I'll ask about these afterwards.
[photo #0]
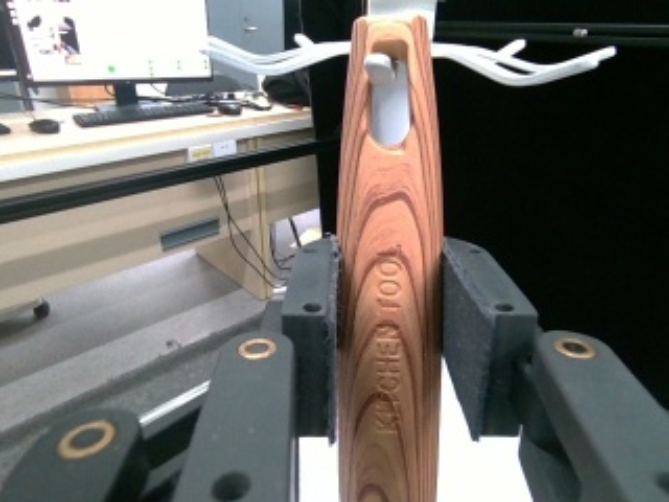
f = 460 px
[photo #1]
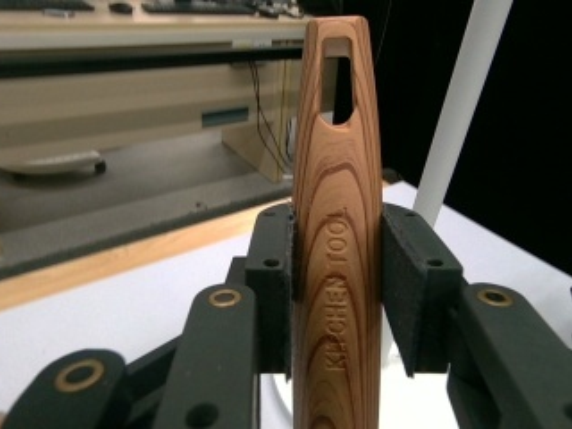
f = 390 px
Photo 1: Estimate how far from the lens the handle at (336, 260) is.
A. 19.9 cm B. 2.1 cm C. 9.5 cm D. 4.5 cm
C. 9.5 cm
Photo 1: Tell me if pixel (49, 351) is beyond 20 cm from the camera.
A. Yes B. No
A. Yes
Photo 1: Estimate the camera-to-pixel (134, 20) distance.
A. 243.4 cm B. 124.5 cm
B. 124.5 cm
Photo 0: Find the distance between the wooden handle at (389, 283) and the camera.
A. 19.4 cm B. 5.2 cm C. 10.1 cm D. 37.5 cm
C. 10.1 cm
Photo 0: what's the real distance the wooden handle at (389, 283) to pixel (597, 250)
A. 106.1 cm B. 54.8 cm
A. 106.1 cm
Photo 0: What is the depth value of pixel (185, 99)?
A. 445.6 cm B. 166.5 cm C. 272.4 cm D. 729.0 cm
B. 166.5 cm
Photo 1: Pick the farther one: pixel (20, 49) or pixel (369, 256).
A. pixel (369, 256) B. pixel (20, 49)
B. pixel (20, 49)
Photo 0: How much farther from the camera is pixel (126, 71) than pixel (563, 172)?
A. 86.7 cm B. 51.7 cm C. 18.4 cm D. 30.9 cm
B. 51.7 cm
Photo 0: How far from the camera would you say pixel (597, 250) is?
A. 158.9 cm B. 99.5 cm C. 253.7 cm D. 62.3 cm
B. 99.5 cm
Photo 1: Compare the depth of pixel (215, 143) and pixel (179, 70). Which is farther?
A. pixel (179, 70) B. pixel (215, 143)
B. pixel (215, 143)
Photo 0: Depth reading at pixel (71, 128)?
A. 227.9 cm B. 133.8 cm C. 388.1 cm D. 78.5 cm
B. 133.8 cm
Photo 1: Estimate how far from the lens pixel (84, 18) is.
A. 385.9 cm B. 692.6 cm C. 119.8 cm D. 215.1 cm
C. 119.8 cm
